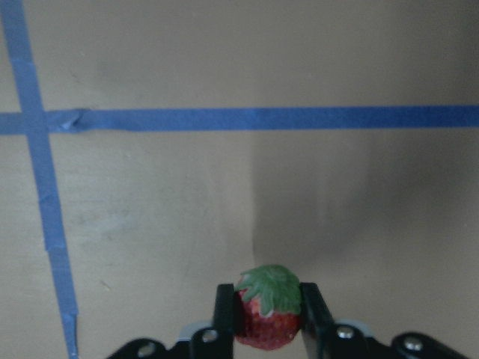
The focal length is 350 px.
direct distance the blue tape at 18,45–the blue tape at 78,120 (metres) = 0.038
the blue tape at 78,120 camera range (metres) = 0.155
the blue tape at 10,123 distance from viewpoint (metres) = 0.155
